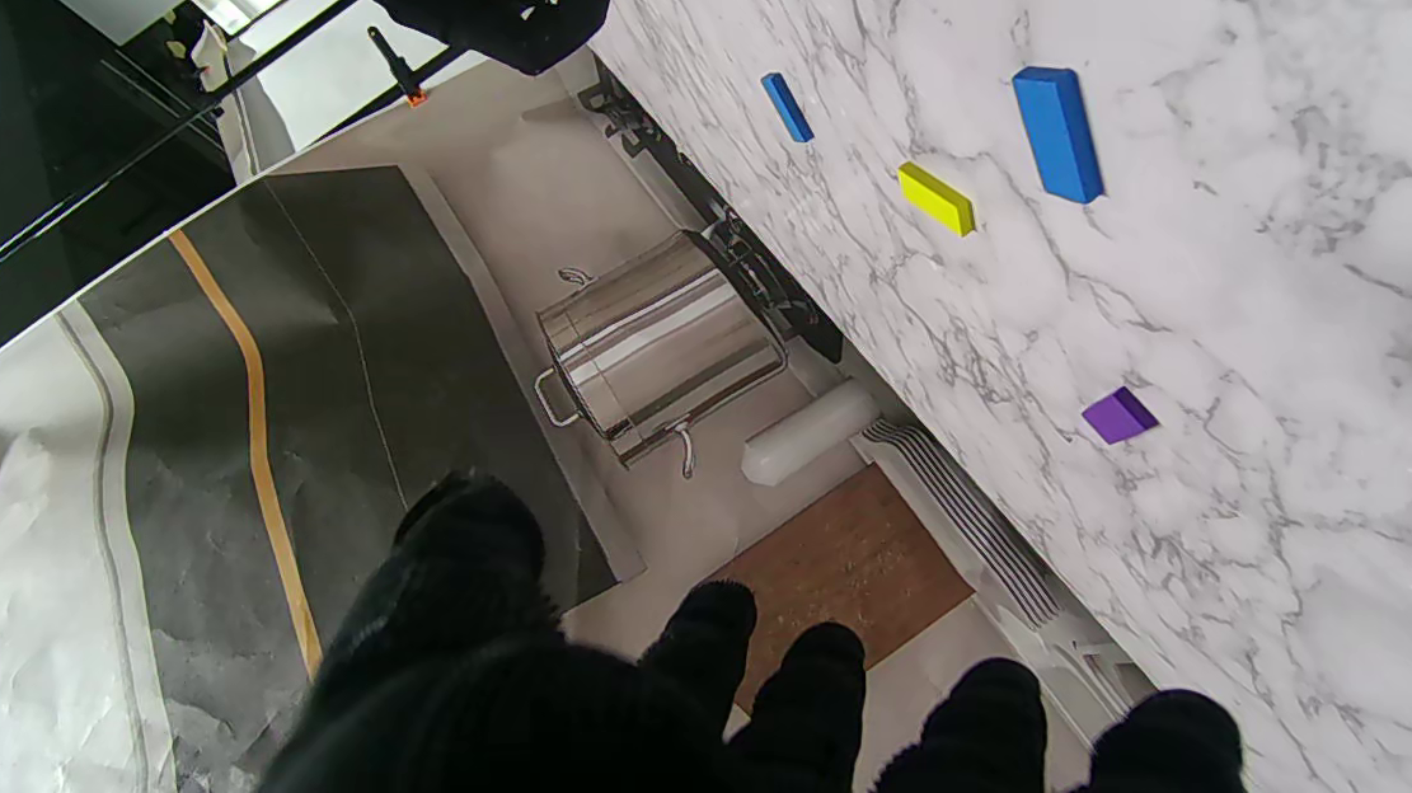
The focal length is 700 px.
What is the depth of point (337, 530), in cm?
80.6
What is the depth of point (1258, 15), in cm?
14.2
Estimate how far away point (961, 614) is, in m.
0.67
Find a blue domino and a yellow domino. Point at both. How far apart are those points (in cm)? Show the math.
Blue domino: pixel (1047, 85), depth ≈ 20.2 cm
Yellow domino: pixel (929, 191), depth ≈ 32.1 cm
Gap across the image ≈ 0.6 cm
Depth gap = 32.1 - 20.2 = 11.9 cm
Straight-line distance = sqrt(gap across the image^2 + depth gap^2) = sqrt(0.6^2 + 11.9^2) = 11.9 cm
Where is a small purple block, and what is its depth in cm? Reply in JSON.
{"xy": [1115, 416], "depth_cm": 30.8}
